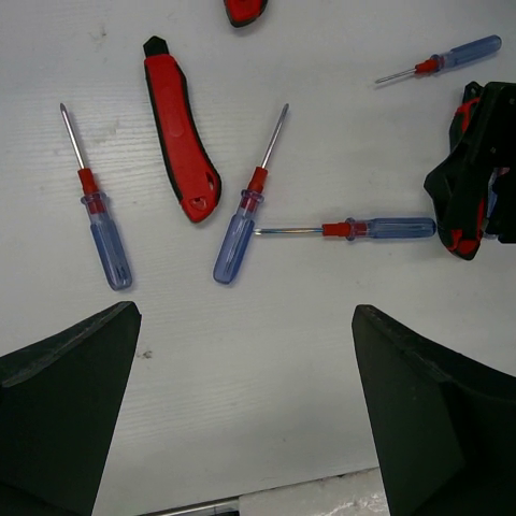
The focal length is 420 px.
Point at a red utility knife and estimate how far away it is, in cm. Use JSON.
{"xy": [196, 182], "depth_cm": 33.9}
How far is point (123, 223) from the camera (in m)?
0.352
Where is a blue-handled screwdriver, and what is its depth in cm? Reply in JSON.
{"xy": [459, 56], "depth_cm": 37.4}
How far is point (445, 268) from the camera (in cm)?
38.7
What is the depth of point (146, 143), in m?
0.353
